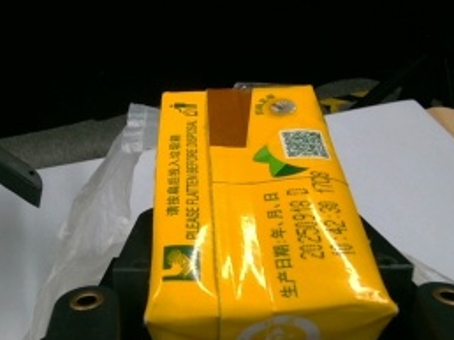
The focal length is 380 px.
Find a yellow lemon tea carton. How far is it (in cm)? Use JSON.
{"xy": [270, 310], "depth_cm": 6.3}
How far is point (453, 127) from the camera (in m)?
0.423
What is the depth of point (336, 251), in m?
0.069
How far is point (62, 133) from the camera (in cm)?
135.2
